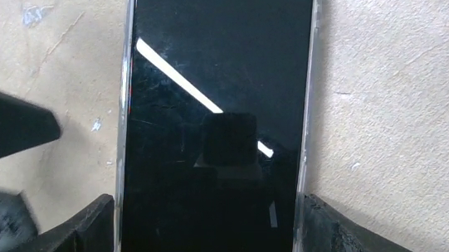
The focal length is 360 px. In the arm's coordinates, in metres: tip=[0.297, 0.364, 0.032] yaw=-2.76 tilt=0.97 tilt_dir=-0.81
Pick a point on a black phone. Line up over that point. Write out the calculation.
Black phone: at (217, 126)
Going straight down, the gripper lands at: (210, 201)
Gap right in the image ≈ 0.007 m
Gap up in the image ≈ 0.031 m
Image right, in the arm's axes = (cos(yaw), sin(yaw)) = (cos(-2.76), sin(-2.76)) = (-0.928, -0.372)
Image up, in the arm's axes = (-sin(yaw), cos(yaw)) = (0.372, -0.928)
Move = gap right * image right + gap up * image up = 0.007 * (-0.928, -0.372) + 0.031 * (0.372, -0.928) = (0.005, -0.031) m
New position = tip + move = (0.297, 0.364) + (0.005, -0.031) = (0.302, 0.333) m
Distance to move = sqrt(0.005^2 + (-0.031)^2) = 0.031 m
Lined up before moving (within 0.02 m)? 0.031 >= 0.02, so no
